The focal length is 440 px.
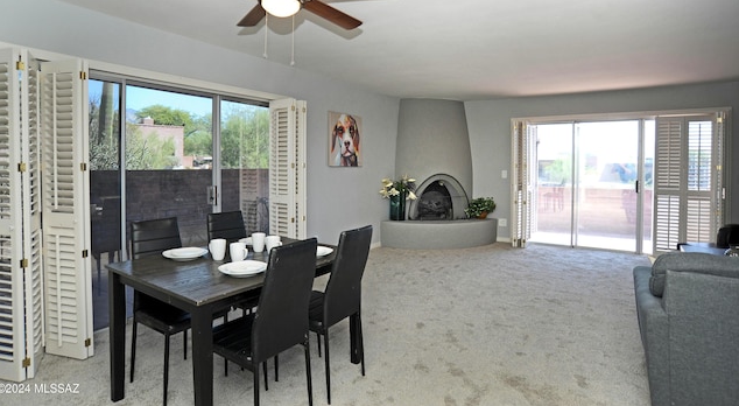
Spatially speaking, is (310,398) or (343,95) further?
(343,95)

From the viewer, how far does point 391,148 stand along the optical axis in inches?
273

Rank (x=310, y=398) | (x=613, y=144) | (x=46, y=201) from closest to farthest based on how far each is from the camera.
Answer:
(x=310, y=398) < (x=46, y=201) < (x=613, y=144)

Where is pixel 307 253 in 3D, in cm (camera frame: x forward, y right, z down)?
(207, -30, 24)

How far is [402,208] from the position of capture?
6.85m

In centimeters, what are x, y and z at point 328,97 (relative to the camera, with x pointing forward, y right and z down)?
(550, -52, -133)

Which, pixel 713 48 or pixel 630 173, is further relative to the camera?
pixel 630 173

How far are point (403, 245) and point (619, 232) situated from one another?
3365mm

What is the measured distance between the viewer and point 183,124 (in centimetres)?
397

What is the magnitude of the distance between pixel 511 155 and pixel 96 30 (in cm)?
577

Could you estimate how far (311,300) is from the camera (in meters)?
2.71

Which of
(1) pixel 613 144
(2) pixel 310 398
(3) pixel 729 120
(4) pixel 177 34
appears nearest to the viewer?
(2) pixel 310 398

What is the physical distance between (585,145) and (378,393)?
19.2ft

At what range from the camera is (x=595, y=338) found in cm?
321

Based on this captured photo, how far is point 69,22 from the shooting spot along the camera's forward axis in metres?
3.07

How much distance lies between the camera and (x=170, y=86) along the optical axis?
3.84m

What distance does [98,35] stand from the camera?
3.25 metres

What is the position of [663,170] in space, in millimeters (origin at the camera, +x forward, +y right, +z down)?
(5940, 3999, -435)

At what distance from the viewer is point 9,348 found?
8.40 ft

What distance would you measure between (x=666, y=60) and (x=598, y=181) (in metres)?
2.62

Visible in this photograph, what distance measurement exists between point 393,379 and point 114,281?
1.64 meters

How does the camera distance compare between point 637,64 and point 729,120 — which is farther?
point 729,120

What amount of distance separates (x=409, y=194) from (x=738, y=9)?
443cm
